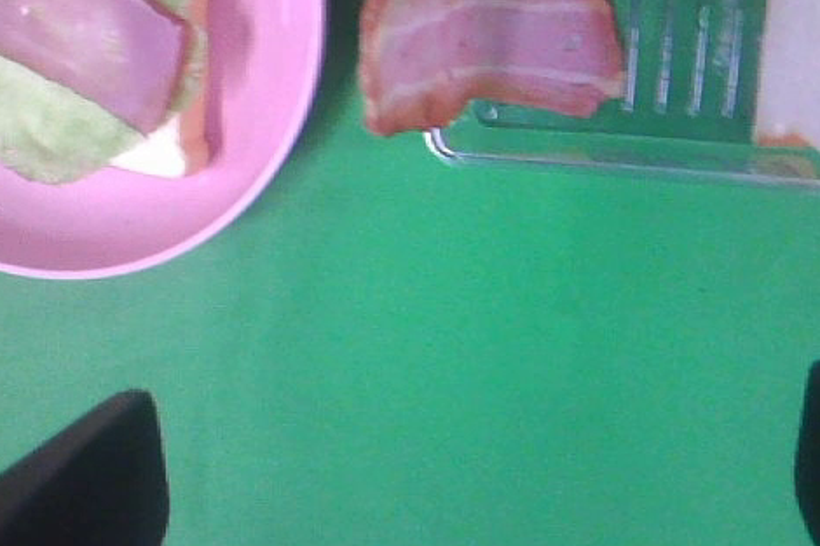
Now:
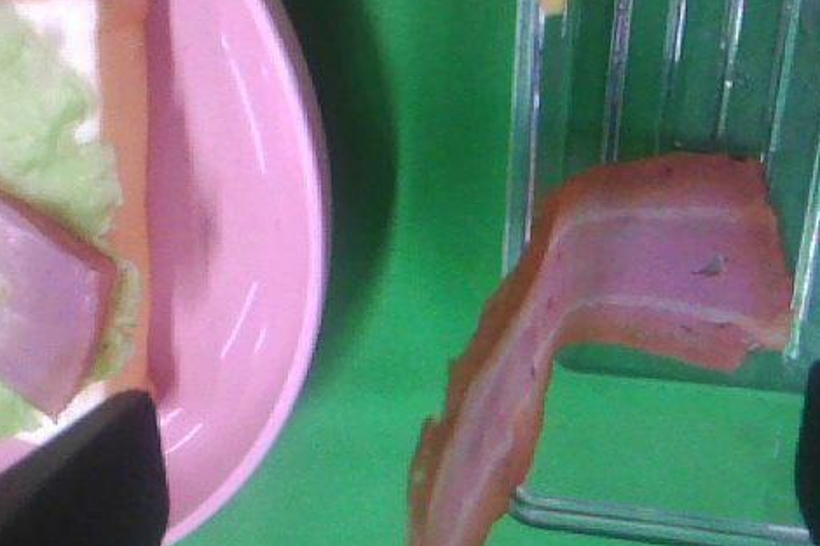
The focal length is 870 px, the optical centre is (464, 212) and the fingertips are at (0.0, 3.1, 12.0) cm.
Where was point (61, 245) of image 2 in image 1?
[156, 10]
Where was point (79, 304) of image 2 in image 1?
[166, 48]
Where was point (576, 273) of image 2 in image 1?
[483, 42]
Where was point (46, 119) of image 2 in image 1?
out of view
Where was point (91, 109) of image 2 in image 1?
out of view
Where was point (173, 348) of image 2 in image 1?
[221, 121]
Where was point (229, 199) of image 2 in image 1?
[261, 8]
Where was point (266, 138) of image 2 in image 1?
out of view
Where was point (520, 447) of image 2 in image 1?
[441, 106]
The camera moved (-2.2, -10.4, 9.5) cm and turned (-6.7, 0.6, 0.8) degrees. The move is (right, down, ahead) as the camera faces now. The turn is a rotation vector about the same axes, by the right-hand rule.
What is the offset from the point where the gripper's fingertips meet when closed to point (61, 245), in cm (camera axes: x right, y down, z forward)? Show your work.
In image 1: (156, 10)
Lens distortion: small
With the camera's turn undone = (156, 10) rotated by (6.7, -0.6, -0.8) degrees = (131, -97)
Parallax in y = -97 - 245 = -342 px
Pixels from centre = -97 - 212 = -309 px
Depth = (focal length × move down - pixels from centre × move ahead) / parallax = (870 × (-10.4) - (-309) × 9.5) / (-342) = (-9048 - (-2935.5)) / (-342) = -6112.5 / (-342) = 17.9 cm
Right of the camera = (x - centre x) × depth / focal length = (61 - 464) × 17.9 / 870 = -8.3 cm
Down from the camera = (y - centre y) × depth / focal length = (245 - 212) × 17.9 / 870 = 0.7 cm
From the fingertips = (right, down, depth) - fingertips = (-8.3, 0.7, 17.9) - (0.0, 3.1, 12.0) = (-8.3, -2.4, 5.9) cm
Is that point where the fingertips would close? no
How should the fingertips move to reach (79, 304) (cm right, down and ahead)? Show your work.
In image 1: (166, 48)
Lens distortion: small
With the camera's turn undone = (166, 48) rotated by (6.7, -0.6, -0.8) degrees = (144, -57)
Parallax in y = -57 - 304 = -361 px
Pixels from centre = -57 - 212 = -269 px
Depth = (focal length × move down - pixels from centre × move ahead) / parallax = (870 × (-10.4) - (-269) × 9.5) / (-361) = (-9048 - (-2555.5)) / (-361) = -6492.5 / (-361) = 18.0 cm
Right of the camera = (x - centre x) × depth / focal length = (79 - 464) × 18.0 / 870 = -8.0 cm
Down from the camera = (y - centre y) × depth / focal length = (304 - 212) × 18.0 / 870 = 1.9 cm
From the fingertips = (right, down, depth) - fingertips = (-8.0, 1.9, 18.0) - (0.0, 3.1, 12.0) = (-8.0, -1.2, 6.0) cm
Is that point where the fingertips would close? no
